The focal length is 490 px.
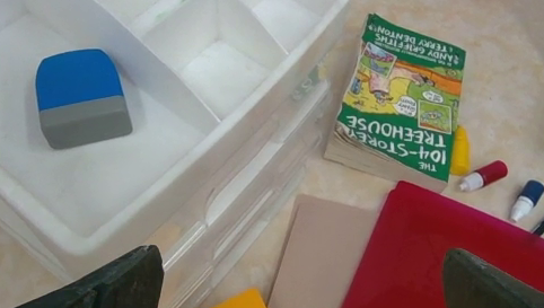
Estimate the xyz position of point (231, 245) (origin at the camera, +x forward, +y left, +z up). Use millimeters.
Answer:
(406, 33, -77)

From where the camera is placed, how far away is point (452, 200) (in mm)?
495

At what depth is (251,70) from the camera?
309 millimetres

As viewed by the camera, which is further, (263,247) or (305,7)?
(263,247)

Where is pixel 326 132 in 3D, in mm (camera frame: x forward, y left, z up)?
(541, -61, 23)

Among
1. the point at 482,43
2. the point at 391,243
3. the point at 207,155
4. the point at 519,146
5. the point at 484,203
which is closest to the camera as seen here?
the point at 207,155

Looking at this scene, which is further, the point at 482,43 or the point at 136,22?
the point at 482,43

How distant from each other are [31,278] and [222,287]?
168 mm

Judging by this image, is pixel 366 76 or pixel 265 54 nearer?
pixel 265 54

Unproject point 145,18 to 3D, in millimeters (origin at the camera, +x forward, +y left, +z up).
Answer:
(316, 78, 83)

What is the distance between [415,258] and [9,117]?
1.146ft

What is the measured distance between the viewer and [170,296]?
33.1cm

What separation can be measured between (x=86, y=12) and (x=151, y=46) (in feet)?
0.123

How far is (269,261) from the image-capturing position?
455mm

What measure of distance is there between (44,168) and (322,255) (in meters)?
0.270

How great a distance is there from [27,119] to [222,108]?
106mm

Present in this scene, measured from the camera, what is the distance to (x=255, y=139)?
1.024ft

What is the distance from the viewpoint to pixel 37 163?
261 mm

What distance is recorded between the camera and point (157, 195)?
0.237 meters

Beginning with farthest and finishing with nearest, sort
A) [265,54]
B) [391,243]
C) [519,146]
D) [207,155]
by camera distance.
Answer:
[519,146] → [391,243] → [265,54] → [207,155]

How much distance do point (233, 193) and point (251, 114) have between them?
0.078 meters

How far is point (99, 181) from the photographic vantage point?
26.0cm

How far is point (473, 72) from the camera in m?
0.608
